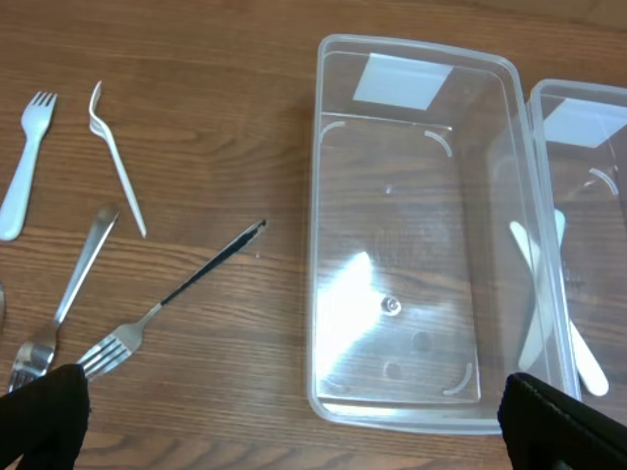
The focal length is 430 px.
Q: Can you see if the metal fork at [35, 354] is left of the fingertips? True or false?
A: True.
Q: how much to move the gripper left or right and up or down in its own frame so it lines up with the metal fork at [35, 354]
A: You'd move 21 cm to the left and 16 cm down.
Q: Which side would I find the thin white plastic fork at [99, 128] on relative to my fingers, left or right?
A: From what I can see, left.
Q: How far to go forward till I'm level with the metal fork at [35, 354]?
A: 19 cm along the approach axis.
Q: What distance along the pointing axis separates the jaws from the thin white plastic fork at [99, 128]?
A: I'd say 35 cm.
